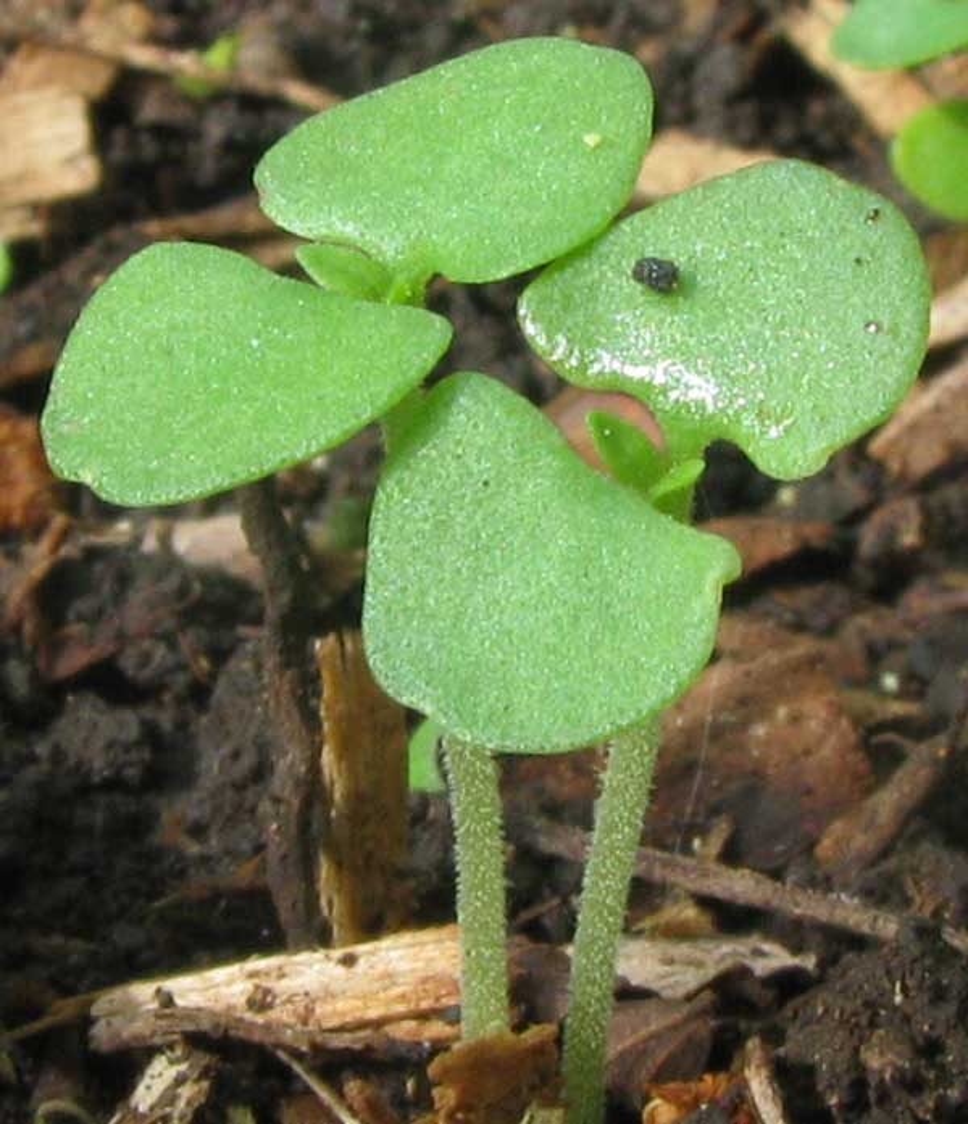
- width of the green cotyledon leaf at x=746, y=313 in scene: 11mm.
- the pale stem at x=479, y=886 depth (from camera): 84mm.
- the dry plant debris at x=302, y=1000 width estimate: 3mm.
- the dry plant debris at x=302, y=1000 camera depth: 94mm.
